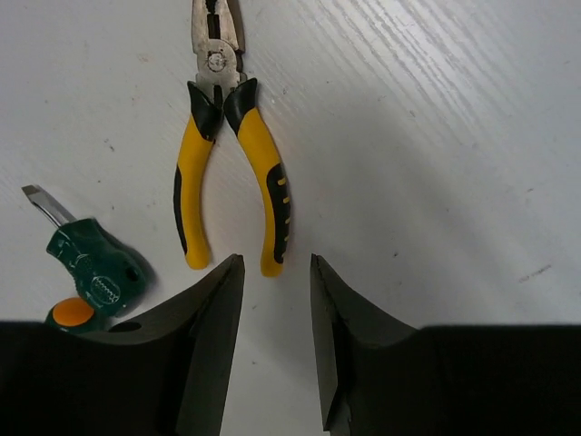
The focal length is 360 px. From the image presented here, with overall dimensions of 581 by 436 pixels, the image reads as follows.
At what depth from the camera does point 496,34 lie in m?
0.139

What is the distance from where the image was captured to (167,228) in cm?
20.5

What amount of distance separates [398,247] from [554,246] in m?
0.069

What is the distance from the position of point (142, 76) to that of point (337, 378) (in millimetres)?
172

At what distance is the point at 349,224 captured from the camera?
0.588ft

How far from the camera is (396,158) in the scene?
0.164 metres

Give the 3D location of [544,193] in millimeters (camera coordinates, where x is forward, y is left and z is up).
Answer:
(155, -111, 13)

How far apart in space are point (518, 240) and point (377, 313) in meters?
0.115

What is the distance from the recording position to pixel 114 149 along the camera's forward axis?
7.69 inches

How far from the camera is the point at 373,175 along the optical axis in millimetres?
169

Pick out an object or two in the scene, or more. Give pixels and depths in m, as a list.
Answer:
- stubby screwdriver (95,268): 0.193 m

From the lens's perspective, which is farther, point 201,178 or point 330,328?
point 201,178

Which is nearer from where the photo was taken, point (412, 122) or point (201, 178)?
point (412, 122)

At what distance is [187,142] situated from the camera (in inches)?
6.77

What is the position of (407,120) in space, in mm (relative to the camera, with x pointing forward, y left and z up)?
(157, -52, 46)

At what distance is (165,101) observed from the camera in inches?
7.07

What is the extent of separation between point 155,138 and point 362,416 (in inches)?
6.74

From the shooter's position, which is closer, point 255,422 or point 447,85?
point 447,85
